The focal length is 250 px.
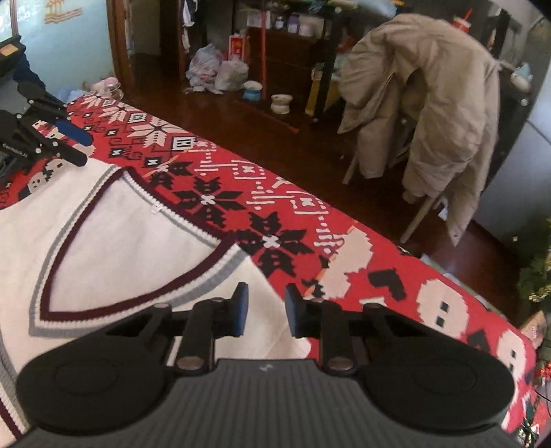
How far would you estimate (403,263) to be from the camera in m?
0.228

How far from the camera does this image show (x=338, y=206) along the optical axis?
1.012m

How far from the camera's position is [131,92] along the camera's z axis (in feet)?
5.155

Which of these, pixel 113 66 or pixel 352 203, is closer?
pixel 352 203

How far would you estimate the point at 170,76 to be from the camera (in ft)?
6.160

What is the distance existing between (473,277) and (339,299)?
1053 mm

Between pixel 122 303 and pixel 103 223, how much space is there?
0.309ft

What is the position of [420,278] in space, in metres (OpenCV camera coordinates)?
(0.155, 0.052, 0.217)

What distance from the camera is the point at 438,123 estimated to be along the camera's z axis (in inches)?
19.58

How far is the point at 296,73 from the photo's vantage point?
1314mm

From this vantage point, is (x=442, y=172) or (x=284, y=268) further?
(x=442, y=172)

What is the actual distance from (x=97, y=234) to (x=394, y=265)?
29.5cm

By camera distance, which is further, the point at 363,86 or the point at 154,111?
the point at 154,111

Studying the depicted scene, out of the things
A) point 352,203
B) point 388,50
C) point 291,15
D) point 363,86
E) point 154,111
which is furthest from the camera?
point 154,111

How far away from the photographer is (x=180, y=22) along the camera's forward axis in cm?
134.8

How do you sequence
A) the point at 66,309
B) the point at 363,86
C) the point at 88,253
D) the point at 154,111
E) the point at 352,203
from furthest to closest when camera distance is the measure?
the point at 154,111 → the point at 352,203 → the point at 363,86 → the point at 88,253 → the point at 66,309

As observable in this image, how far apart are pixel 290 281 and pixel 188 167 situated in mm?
184

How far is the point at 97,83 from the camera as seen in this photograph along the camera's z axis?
42.74 inches

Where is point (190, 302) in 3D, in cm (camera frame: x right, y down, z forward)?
(-5.6, 5.8, 18.3)

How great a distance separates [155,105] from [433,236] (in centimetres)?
181.8

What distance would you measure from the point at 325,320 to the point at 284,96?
1570 mm

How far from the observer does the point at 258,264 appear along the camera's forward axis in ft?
0.718

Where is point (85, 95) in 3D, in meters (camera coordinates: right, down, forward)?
(-0.431, -0.313, 0.443)
